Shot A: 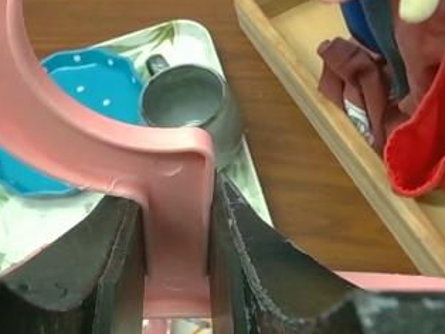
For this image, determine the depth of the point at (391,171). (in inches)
About 13.7 inches from the camera.
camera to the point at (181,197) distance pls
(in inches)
Somewhere near 4.7 inches.
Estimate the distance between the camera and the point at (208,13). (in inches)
Around 26.5 inches.
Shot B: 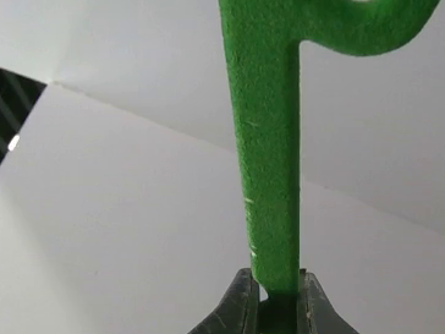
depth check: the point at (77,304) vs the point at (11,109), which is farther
the point at (11,109)
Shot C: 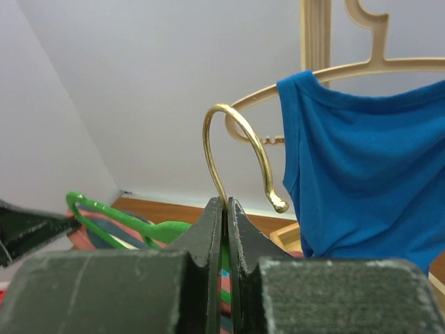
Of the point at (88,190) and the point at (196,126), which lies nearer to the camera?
The point at (196,126), it seems.
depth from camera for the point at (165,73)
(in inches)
I'd estimate 27.3 inches.
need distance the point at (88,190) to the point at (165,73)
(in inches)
Around 21.2 inches, point to point.
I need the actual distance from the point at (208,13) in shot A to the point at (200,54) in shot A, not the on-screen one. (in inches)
Straight line: 2.9 inches.
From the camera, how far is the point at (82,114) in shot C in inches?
Approximately 35.3 inches.
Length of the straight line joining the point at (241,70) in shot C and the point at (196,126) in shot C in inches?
8.3 inches
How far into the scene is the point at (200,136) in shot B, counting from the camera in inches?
34.6 inches from the camera.
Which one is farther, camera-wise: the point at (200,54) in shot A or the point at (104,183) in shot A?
I'd go with the point at (200,54) in shot A.
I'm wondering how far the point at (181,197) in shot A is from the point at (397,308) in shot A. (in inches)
3.4 inches
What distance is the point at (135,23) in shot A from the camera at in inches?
The camera is 27.2 inches from the point at (135,23) in shot A.
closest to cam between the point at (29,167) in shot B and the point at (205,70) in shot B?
The point at (205,70) in shot B, I think.
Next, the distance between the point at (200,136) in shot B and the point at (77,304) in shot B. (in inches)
About 13.7 inches apart.
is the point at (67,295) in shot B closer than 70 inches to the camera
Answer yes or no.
Yes
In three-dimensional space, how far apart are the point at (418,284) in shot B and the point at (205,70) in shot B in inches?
Somewhere around 20.0 inches.
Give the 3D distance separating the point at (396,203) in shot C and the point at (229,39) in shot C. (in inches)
I get 17.9 inches.
